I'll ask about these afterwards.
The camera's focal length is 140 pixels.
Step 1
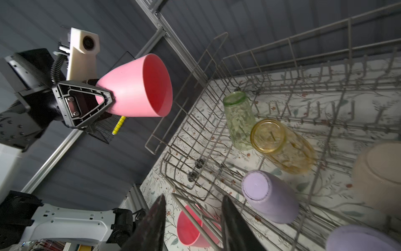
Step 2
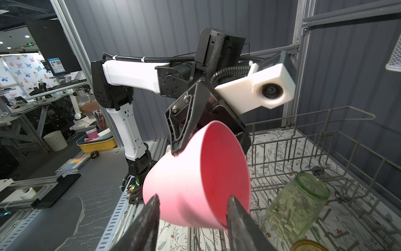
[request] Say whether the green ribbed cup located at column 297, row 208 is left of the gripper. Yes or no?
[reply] No
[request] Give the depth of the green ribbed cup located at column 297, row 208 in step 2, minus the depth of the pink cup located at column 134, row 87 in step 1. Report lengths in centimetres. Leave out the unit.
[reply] 11.3
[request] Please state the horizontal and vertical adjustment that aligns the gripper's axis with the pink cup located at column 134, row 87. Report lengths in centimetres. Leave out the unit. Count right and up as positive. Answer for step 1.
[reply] [-7.3, +4.4]
